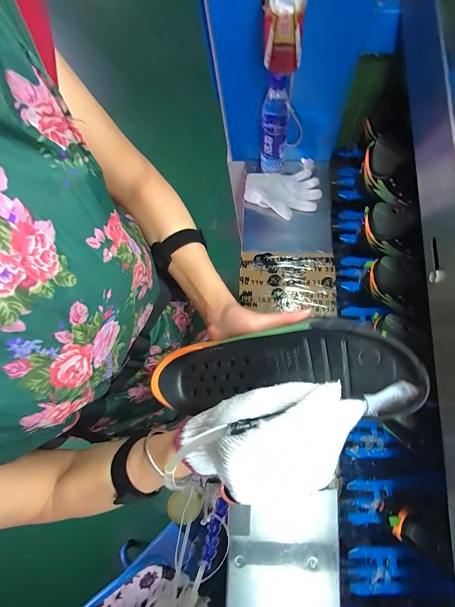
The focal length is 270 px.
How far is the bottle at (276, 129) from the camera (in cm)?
62.8
